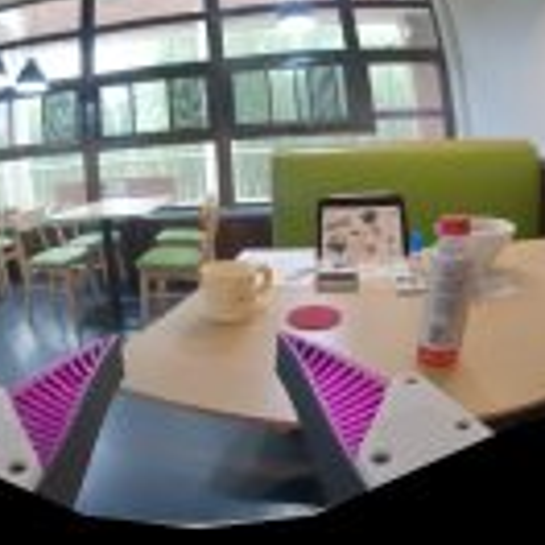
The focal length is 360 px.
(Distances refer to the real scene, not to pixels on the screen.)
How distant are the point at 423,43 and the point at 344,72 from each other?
82.3cm

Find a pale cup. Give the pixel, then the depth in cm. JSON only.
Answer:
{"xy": [233, 282], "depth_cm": 54.5}

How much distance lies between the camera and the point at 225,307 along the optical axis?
55.6 centimetres

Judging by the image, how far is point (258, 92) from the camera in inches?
100.28

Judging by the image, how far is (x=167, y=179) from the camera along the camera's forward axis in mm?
2778

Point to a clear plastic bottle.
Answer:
(443, 295)

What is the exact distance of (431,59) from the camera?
2.474 metres

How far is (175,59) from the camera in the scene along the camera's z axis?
96.67 inches

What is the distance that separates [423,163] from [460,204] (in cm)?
23.7

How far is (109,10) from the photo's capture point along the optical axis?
225.0 centimetres

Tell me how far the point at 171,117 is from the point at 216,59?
602 millimetres

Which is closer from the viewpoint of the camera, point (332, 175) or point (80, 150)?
point (332, 175)

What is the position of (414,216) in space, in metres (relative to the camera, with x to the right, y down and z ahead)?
(0.574, -0.193, 1.347)

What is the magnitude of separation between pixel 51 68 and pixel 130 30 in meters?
0.816

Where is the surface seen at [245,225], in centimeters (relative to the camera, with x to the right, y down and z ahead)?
(-20.1, -35.8, 272.9)

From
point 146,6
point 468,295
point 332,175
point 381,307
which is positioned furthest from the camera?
point 146,6

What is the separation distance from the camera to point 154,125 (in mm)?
2617

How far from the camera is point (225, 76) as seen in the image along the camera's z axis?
2.489 metres

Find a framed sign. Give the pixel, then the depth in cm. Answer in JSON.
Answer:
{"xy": [361, 233], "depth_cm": 89.1}

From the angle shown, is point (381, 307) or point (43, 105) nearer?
point (381, 307)
